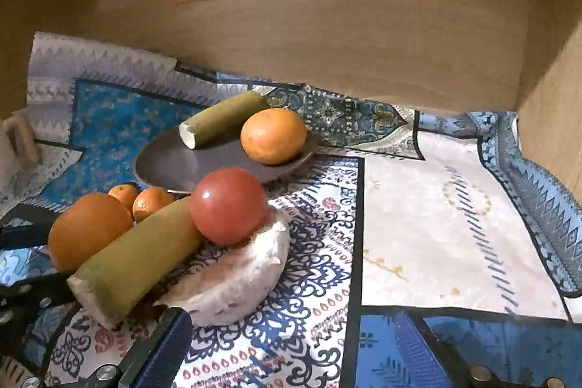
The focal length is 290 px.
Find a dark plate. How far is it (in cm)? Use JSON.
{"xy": [167, 163], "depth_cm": 29.1}
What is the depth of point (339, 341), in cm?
14.0
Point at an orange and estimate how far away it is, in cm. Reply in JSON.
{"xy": [272, 136], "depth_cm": 25.1}
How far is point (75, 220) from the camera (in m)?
0.142
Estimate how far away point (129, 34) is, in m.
0.361
